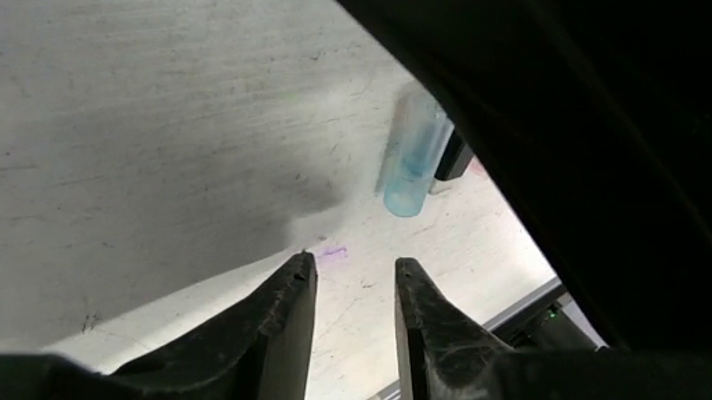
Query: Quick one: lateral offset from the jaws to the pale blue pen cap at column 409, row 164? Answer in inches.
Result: 0.6in to the right
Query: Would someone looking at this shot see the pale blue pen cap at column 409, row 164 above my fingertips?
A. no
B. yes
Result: B.
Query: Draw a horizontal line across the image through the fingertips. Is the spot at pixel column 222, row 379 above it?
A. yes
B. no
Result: B.
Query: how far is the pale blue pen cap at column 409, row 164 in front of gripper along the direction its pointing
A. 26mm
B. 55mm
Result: A.
